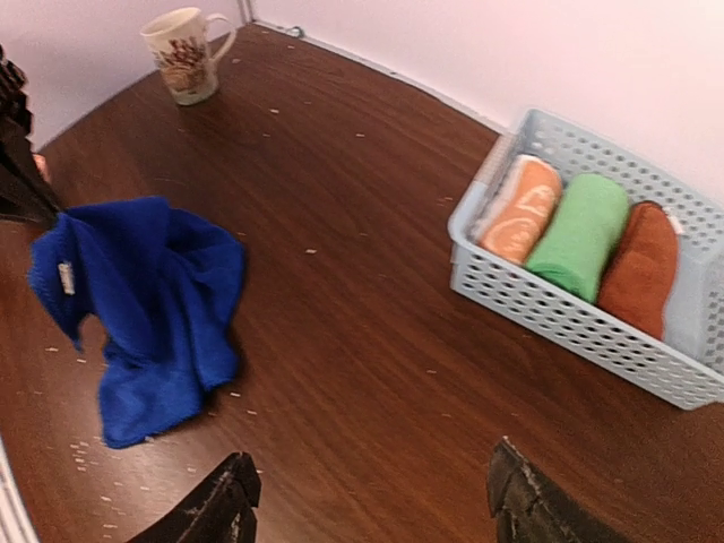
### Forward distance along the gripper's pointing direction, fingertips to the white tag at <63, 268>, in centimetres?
13.2 cm.

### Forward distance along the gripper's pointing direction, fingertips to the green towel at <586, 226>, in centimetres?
21.0 cm.

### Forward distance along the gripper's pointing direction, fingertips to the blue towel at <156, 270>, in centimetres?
22.2 cm.

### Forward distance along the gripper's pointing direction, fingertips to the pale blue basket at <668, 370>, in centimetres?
11.7 cm.

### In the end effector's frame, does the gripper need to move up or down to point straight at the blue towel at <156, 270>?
Down.

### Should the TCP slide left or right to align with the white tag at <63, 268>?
Left.

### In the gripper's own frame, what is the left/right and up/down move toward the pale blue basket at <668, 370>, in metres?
0.233 m right / 0.078 m down.

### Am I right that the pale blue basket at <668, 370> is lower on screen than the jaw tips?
No.

